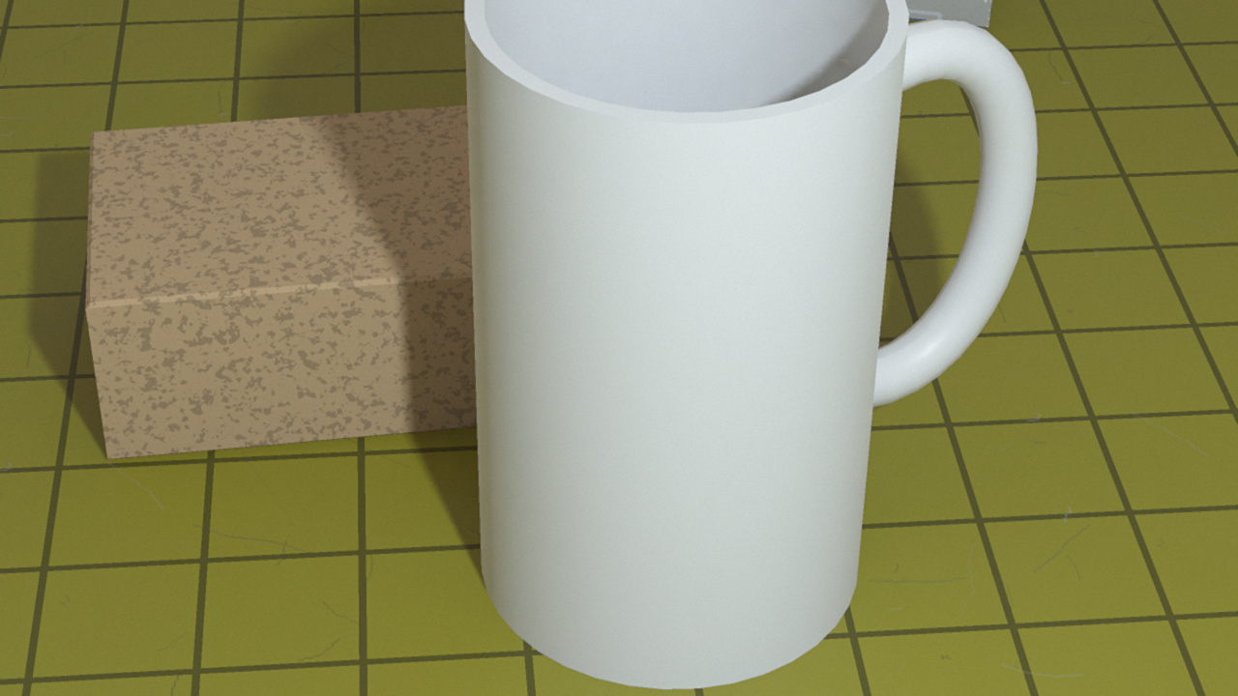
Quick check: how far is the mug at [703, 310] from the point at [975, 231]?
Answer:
0.084 m
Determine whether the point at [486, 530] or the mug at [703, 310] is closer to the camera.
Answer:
The mug at [703, 310]
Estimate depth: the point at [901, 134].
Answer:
0.557 m
